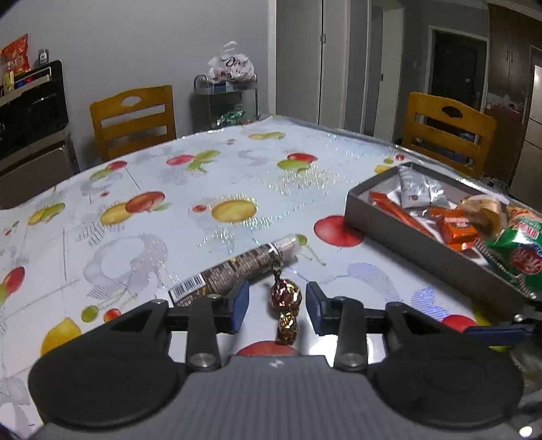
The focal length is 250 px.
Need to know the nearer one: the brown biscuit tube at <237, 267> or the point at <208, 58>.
The brown biscuit tube at <237, 267>
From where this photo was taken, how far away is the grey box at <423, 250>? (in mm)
210 millimetres
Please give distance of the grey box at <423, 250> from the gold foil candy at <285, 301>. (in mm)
142 millimetres
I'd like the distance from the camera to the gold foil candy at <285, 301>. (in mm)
172 millimetres
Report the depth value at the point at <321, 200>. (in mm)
324 millimetres
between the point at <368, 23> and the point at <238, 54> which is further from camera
The point at <368, 23>
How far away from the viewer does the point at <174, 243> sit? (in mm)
254 millimetres
